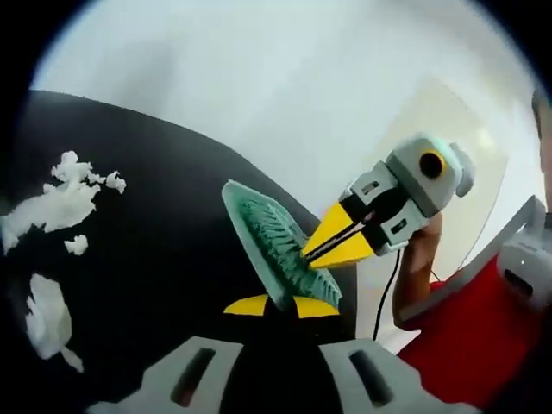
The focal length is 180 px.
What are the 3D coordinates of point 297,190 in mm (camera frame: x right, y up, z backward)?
(56, 86, -698)

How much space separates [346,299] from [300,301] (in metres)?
0.201

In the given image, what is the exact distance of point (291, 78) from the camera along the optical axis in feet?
2.251

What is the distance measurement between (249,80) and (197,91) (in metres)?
0.230

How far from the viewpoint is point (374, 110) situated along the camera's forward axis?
1.862ft

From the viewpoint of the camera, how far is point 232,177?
41.6cm

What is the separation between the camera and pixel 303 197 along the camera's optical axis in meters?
0.690

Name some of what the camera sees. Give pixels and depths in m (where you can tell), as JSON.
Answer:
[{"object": "green broom", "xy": [279, 251], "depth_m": 0.134}, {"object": "floor", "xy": [285, 95], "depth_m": 0.703}, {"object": "white trash", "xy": [54, 205]}, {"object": "black counter", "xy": [156, 259], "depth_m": 0.110}]

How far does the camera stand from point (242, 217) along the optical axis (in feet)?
0.423

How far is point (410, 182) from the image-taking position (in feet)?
0.482

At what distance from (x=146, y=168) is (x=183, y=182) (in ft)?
0.201

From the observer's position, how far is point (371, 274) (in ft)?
1.938

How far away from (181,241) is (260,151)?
67.7 centimetres

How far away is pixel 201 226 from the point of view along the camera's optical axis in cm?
18.4

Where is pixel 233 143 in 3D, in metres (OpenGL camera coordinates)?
(-0.237, 0.331, -0.813)

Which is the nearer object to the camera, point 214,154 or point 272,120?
point 214,154

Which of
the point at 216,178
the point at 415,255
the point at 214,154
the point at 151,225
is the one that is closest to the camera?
the point at 151,225
